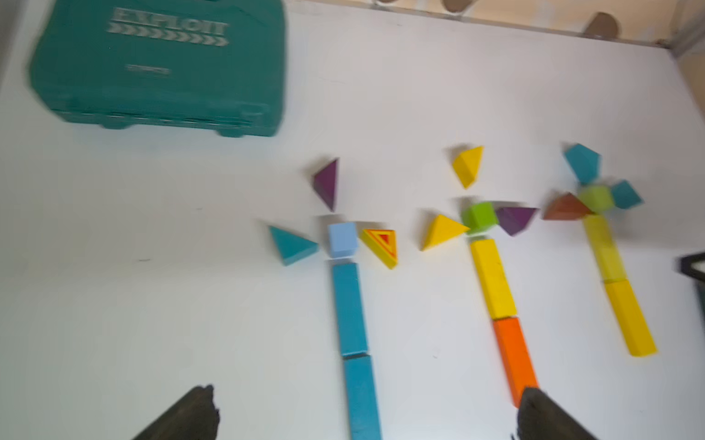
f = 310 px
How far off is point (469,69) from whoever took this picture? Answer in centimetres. 50.3 centimetres
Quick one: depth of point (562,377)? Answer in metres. 0.351 metres
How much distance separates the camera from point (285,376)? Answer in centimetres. 30.9 centimetres
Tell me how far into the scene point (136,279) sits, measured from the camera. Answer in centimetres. 32.0 centimetres
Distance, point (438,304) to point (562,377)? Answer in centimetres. 17.0 centimetres
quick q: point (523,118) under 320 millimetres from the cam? No
